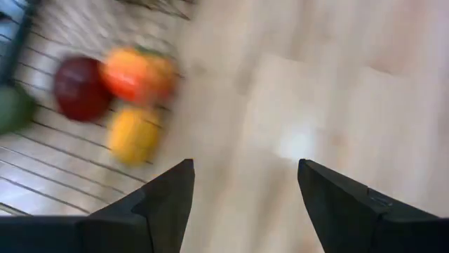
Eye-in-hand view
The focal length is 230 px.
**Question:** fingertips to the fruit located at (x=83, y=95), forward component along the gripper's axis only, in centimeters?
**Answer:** It's 16.3 cm.

